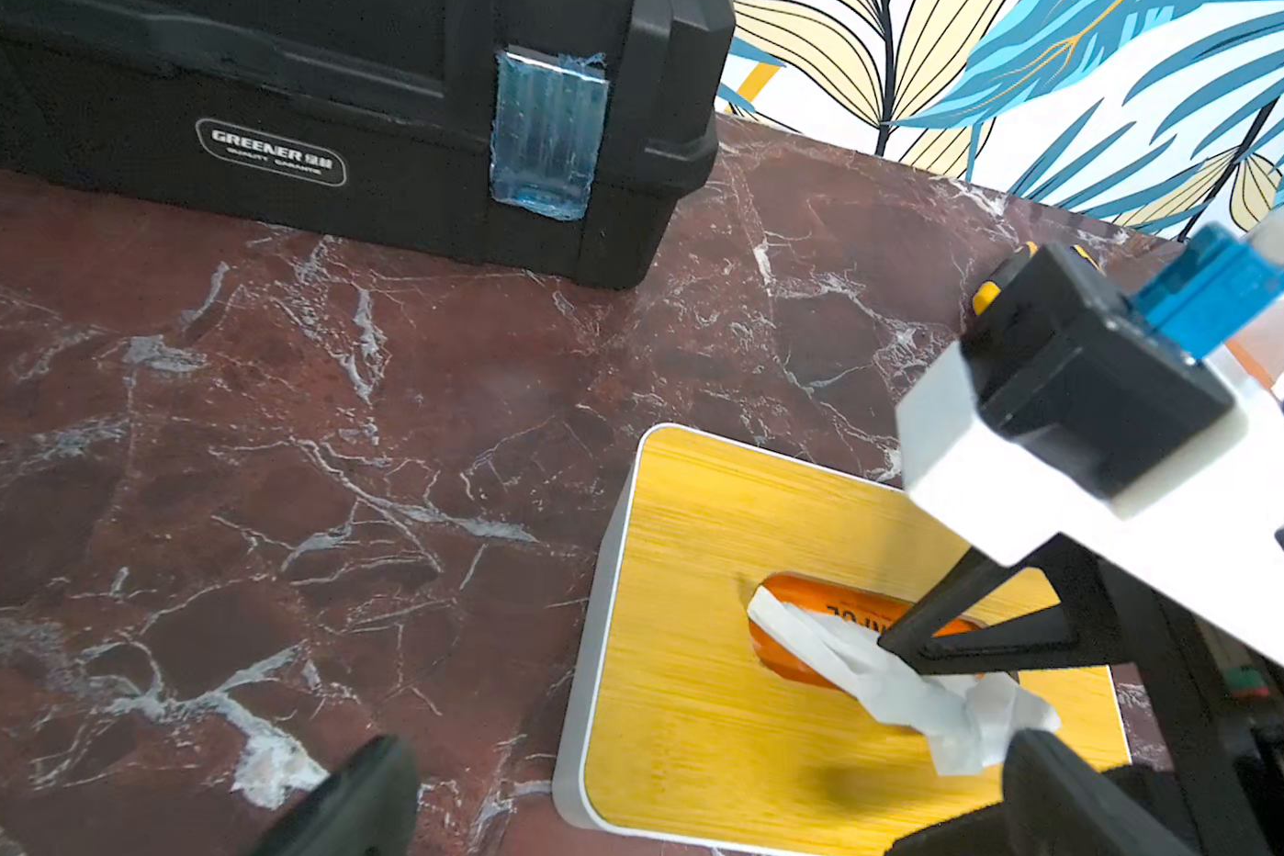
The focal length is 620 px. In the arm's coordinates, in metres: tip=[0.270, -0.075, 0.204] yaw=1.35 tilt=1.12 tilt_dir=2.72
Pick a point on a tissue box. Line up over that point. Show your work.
Tissue box: at (713, 752)
Spot straight below the gripper: (577, 808)
Offset right in the image ~ 0.040 m
Offset up in the image ~ 0.014 m
Image right, in the arm's axes = (cos(yaw), sin(yaw)) = (cos(1.35), sin(1.35)) = (0.219, 0.976)
Image up, in the arm's axes = (-sin(yaw), cos(yaw)) = (-0.976, 0.219)
Move = offset right * image right + offset up * image up = 0.040 * (0.219, 0.976) + 0.014 * (-0.976, 0.219) = (-0.005, 0.042) m
New position = tip + move = (0.270, -0.075) + (-0.005, 0.042) = (0.265, -0.033) m
Length of the move = sqrt((-0.005)**2 + 0.042**2) = 0.042 m
Lined up to begin with (within 0.02 m)? 0.042 >= 0.02, so no
